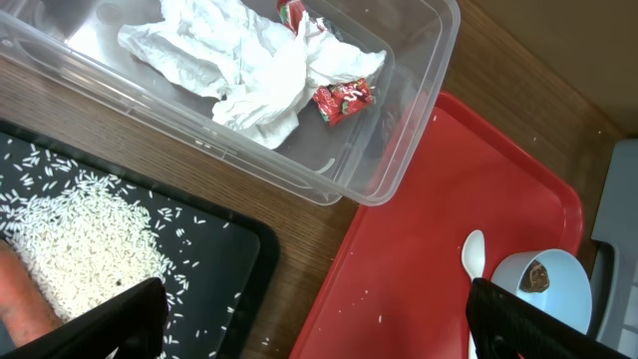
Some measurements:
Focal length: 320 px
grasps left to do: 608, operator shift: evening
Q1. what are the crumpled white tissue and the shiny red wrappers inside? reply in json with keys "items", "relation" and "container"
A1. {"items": ["crumpled white tissue", "red wrappers"], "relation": "in", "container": "clear plastic bin"}

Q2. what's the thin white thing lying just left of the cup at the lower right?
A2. a white spoon

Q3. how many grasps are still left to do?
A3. 608 grasps

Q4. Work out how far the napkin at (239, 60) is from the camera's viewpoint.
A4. approx. 27.7 cm

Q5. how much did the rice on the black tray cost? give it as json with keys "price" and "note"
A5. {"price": null, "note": "can't tell the price from the photo"}

